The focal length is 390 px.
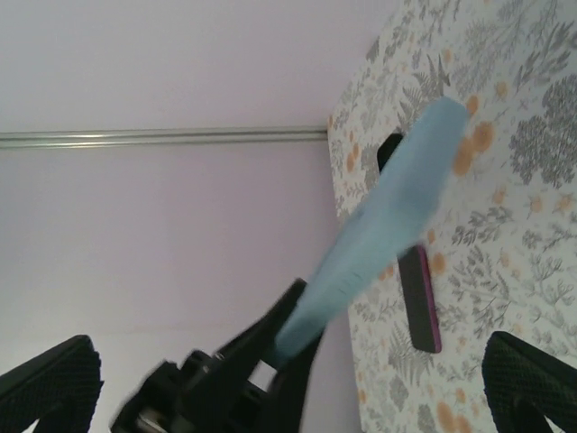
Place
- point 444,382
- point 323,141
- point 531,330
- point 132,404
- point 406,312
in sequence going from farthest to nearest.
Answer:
point 323,141
point 406,312
point 444,382
point 531,330
point 132,404

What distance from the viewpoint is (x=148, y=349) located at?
0.829 metres

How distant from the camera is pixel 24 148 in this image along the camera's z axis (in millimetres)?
870

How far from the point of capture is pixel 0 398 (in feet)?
0.209

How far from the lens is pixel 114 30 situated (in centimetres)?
57.6

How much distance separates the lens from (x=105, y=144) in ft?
2.957

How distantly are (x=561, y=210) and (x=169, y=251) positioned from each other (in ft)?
2.469

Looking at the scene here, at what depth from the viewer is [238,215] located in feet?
3.031

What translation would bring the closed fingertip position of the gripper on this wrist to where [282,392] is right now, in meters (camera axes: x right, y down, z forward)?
(-0.004, 0.046, 0.080)

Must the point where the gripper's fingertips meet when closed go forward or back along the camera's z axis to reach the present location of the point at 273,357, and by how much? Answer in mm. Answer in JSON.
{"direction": "forward", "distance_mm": 89}

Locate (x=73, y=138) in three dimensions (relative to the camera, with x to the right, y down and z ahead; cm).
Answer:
(-49.4, -17.9, 88.2)

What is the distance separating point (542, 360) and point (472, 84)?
41.5 cm

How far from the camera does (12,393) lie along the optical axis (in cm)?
6.6

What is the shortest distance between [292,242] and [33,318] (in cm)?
58.1

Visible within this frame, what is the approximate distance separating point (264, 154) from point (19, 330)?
2.159ft

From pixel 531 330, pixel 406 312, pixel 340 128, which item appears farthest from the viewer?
pixel 340 128

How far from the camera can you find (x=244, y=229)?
36.20 inches

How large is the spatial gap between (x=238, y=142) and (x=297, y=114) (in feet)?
0.536

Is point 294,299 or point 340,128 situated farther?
point 340,128

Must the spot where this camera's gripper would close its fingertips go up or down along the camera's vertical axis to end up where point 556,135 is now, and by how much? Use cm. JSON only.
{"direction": "up", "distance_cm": 10.2}

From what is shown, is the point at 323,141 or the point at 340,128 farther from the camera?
the point at 323,141

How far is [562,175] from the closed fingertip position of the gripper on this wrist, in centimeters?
32.5

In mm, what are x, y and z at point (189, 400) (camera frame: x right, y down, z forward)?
(-44, 81, 169)

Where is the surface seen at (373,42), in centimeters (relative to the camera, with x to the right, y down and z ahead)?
(14.5, -29.5, 65.8)

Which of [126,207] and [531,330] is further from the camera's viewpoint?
[126,207]

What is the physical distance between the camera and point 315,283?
155mm
